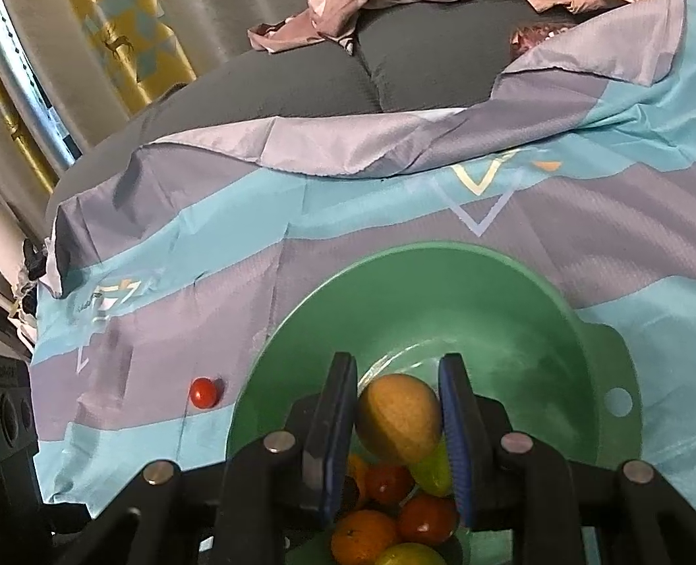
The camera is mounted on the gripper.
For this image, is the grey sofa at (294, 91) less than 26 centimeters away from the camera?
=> No.
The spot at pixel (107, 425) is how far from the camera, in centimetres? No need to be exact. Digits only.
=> 39
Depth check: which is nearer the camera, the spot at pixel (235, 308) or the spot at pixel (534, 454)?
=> spot at pixel (534, 454)
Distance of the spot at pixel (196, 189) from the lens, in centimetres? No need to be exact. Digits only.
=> 64
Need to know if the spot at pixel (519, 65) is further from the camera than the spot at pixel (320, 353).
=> Yes.
